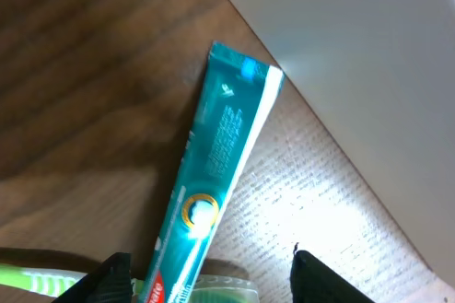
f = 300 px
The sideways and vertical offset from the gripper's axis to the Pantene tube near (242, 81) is 17 millimeters to the right and 47 millimeters up.
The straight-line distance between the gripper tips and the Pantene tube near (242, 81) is 76 millimeters.
